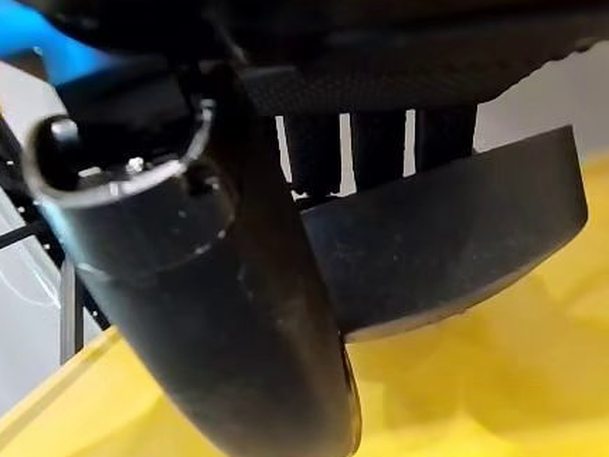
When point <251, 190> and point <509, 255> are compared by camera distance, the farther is point <509, 255>.
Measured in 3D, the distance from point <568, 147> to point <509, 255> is 3.7 cm.
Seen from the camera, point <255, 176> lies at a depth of 6.4 cm.
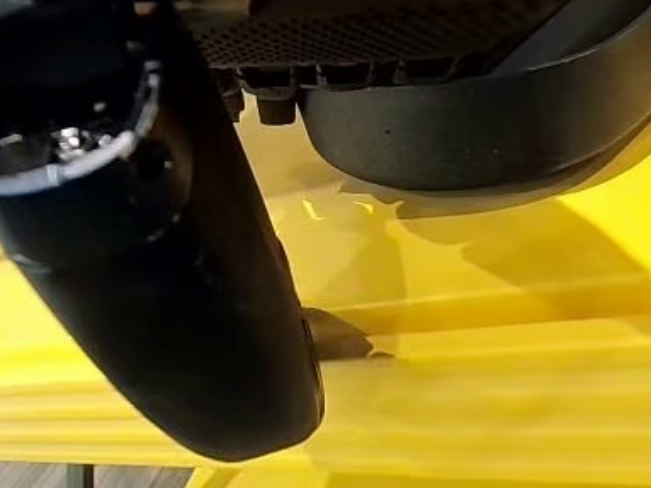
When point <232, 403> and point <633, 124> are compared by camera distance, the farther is point <633, 124>.
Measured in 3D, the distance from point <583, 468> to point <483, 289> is 4.6 cm.
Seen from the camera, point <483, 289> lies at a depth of 11.9 cm.
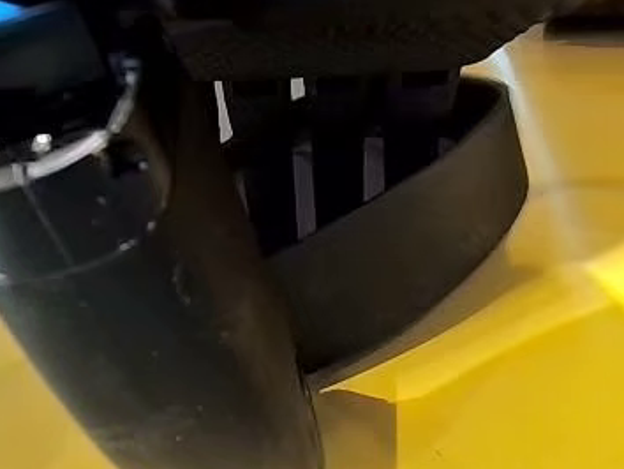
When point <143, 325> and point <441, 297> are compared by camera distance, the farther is point <441, 297>.
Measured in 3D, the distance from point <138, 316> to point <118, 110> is 2.4 cm.
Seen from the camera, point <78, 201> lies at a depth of 5.4 cm.
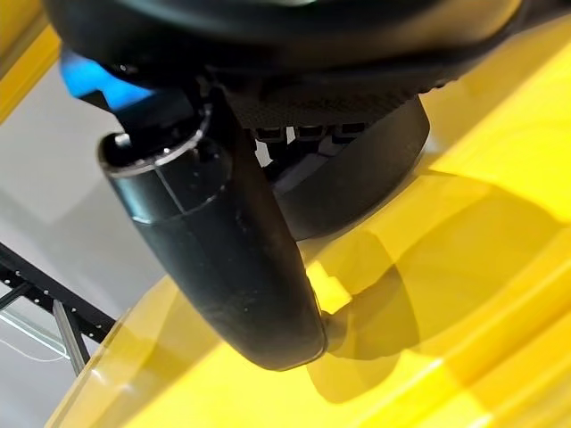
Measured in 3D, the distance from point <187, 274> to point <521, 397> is 8.6 cm.
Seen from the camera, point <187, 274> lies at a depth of 6.4 cm.
